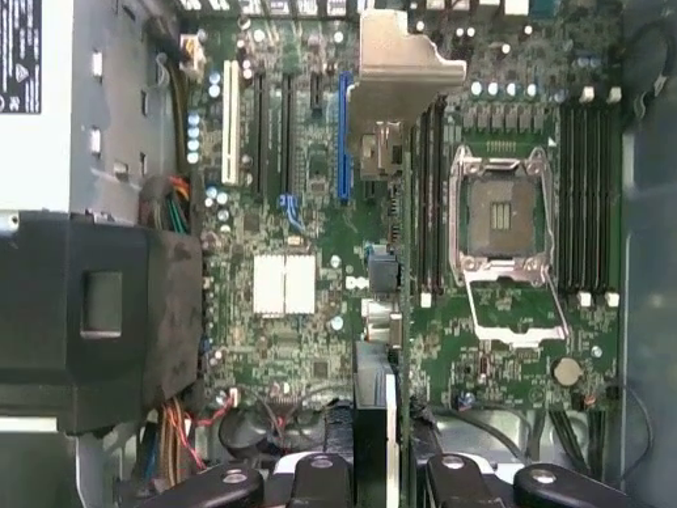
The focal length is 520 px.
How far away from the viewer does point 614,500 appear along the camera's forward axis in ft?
0.285

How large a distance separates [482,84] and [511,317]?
173 mm

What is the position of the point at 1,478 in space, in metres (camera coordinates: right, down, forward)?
(-0.188, 0.126, 0.288)

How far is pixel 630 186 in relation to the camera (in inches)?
14.56

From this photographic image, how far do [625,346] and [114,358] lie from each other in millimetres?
338

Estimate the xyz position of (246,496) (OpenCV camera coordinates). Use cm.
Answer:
(-1.6, 4.3, 9.1)

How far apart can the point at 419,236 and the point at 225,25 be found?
0.688 ft

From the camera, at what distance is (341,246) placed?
1.237 ft

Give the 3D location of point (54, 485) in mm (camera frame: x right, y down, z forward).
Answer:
(-184, 150, 333)

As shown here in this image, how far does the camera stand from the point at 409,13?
377mm

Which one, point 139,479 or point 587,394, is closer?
point 139,479

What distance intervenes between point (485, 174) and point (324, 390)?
197 millimetres

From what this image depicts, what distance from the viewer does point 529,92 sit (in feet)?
1.221

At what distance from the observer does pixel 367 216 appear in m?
0.377

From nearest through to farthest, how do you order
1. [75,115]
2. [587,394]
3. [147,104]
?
1. [75,115]
2. [147,104]
3. [587,394]

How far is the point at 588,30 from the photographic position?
0.381 meters

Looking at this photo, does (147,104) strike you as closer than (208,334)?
Yes

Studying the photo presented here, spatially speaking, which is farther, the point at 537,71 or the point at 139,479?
the point at 537,71

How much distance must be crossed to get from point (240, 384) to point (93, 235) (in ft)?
0.573

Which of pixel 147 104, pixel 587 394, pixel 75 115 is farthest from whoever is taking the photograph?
pixel 587 394

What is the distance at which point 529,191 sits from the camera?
0.376 meters

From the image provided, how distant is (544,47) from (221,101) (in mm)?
241

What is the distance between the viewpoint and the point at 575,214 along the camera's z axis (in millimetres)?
375
